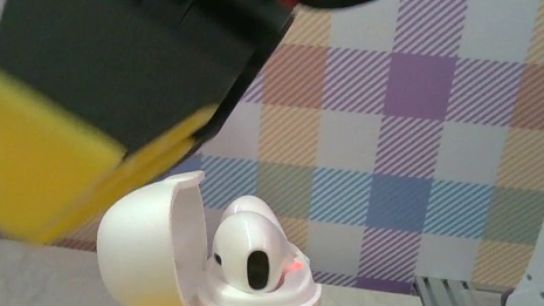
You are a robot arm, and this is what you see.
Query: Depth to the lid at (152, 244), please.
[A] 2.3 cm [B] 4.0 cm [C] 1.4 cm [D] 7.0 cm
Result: [D] 7.0 cm
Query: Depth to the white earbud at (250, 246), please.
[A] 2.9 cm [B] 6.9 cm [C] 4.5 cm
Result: [B] 6.9 cm
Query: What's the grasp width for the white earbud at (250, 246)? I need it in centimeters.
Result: 1.2 cm
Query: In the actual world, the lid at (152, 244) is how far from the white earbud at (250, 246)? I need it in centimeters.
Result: 1.5 cm
